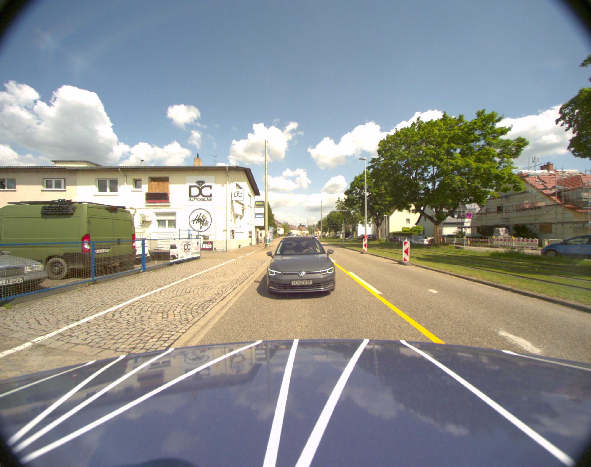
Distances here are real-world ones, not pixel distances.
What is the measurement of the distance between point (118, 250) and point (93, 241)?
0.94m

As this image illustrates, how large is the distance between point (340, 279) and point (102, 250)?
7638mm

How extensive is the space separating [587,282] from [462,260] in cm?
595

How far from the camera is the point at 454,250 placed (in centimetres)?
1821

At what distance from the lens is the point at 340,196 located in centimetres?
5704

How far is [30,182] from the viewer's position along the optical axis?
17.9m

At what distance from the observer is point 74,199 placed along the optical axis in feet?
58.8

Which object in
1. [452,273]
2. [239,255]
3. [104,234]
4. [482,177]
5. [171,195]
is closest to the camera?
[104,234]

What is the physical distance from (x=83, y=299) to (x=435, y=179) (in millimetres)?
27942

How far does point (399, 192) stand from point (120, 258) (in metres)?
24.9

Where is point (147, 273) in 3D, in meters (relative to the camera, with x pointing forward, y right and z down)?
(8.59, -6.17, 1.55)

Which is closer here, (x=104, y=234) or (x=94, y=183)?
(x=104, y=234)

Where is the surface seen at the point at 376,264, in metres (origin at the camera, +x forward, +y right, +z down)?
(11.16, 4.28, 1.53)

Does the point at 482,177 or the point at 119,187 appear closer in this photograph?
the point at 119,187

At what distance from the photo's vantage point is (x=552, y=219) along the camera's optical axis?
932 inches

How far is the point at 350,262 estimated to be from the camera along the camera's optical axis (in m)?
12.0

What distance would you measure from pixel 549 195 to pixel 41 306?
40693mm

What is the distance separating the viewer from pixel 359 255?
16.3 meters

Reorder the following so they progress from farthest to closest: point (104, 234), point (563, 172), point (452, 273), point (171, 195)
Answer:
point (563, 172) > point (171, 195) > point (452, 273) > point (104, 234)

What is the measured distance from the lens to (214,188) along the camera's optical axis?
17840 millimetres

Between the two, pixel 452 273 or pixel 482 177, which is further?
pixel 482 177

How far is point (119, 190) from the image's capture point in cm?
1789

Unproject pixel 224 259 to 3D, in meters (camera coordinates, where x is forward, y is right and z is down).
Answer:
(13.56, -4.70, 1.54)
